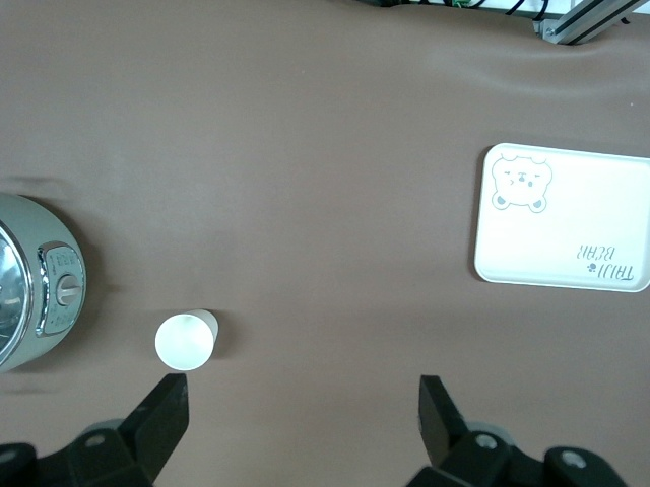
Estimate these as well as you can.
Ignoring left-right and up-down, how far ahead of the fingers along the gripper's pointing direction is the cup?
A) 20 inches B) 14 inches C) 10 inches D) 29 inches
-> B
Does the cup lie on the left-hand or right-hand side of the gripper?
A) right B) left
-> B
